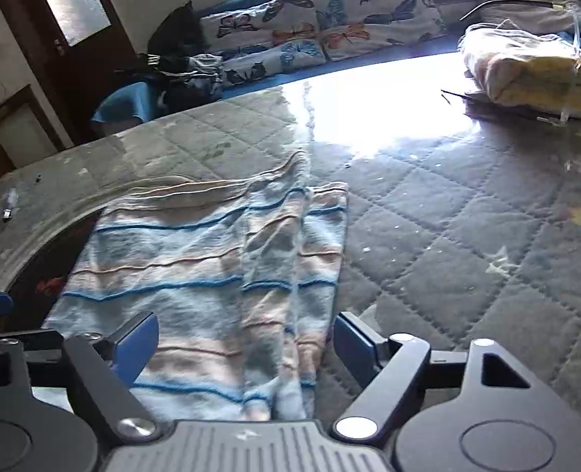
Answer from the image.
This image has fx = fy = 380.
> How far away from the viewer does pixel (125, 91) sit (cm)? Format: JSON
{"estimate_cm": 140.6}
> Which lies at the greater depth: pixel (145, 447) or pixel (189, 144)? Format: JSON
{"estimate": "pixel (189, 144)"}
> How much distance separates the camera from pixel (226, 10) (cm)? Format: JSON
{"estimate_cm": 171.9}
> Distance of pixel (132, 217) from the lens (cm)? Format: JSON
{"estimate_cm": 28.4}
